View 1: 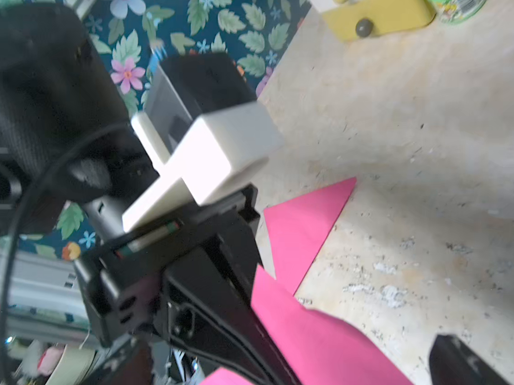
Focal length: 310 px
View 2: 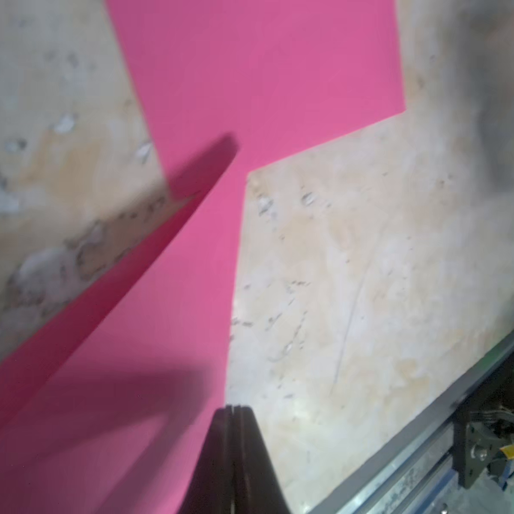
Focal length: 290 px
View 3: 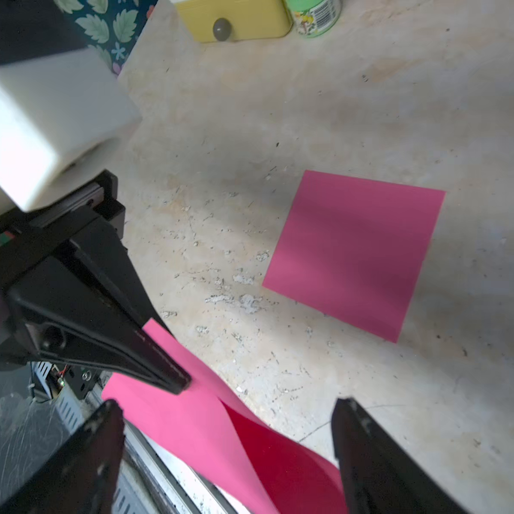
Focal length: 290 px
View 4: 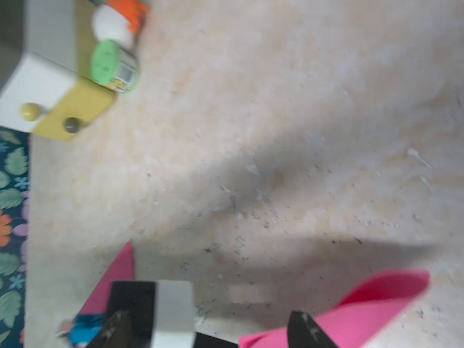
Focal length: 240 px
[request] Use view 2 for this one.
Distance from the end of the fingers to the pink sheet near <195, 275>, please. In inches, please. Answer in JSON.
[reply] {"value_in": 2}
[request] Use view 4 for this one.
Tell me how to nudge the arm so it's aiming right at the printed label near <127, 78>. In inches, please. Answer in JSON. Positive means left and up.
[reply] {"left_in": 5, "up_in": 2}
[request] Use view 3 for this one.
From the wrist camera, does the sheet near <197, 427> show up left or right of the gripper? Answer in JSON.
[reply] {"value": "left"}
